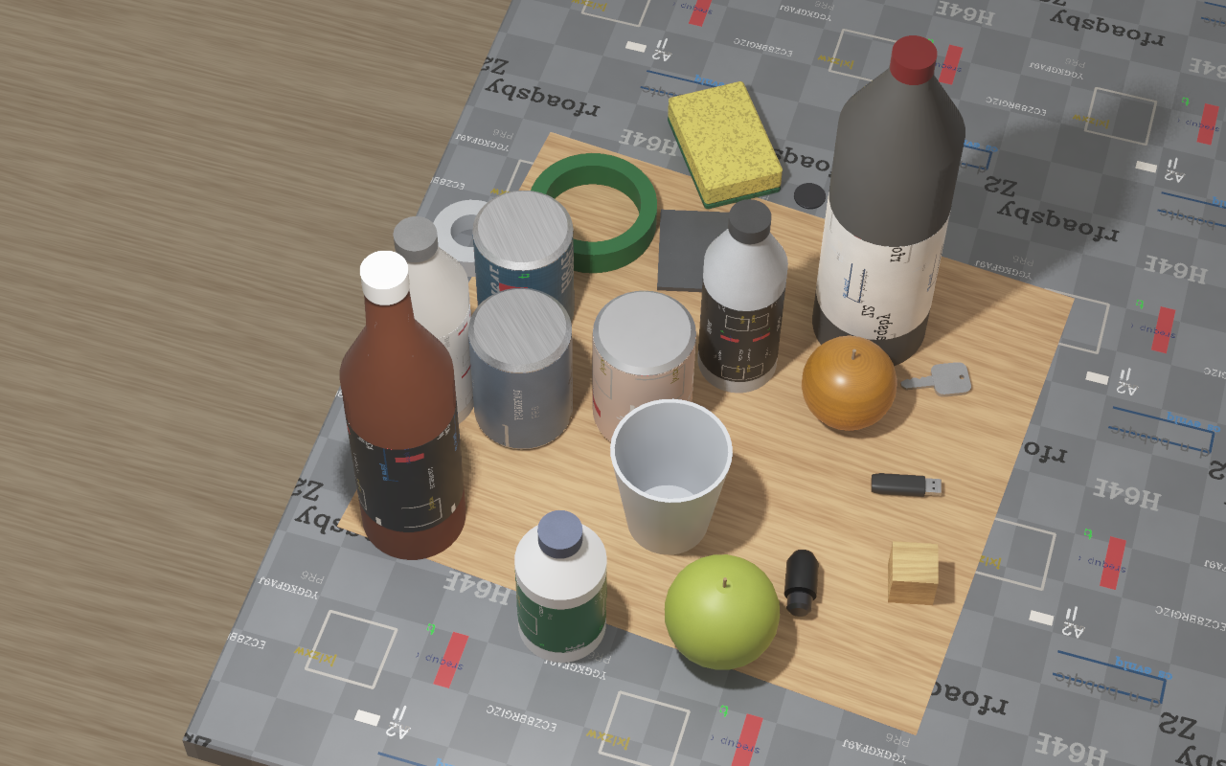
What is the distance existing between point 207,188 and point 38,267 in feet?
0.730

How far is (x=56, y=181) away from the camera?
287.0 cm

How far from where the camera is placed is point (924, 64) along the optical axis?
1.568 meters

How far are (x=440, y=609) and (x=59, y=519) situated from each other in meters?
1.036

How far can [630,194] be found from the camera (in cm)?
189.3

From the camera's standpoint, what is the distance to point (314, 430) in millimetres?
2674

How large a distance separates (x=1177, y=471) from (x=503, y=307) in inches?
20.26

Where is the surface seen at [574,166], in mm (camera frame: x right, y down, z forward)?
(-31, -172, 1885)

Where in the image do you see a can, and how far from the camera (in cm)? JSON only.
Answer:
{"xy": [640, 355], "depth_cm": 168.1}

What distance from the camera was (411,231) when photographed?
64.04 inches

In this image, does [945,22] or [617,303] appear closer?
[617,303]

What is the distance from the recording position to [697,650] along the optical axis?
1623 millimetres

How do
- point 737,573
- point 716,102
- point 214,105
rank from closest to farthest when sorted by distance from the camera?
point 737,573, point 716,102, point 214,105

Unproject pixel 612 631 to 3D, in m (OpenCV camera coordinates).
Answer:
(0.000, 0.176, 1.683)

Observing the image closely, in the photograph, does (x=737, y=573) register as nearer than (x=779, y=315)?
Yes

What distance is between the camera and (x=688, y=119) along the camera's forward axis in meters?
1.908

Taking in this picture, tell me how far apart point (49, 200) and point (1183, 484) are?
1.582 metres

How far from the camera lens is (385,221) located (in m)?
2.839
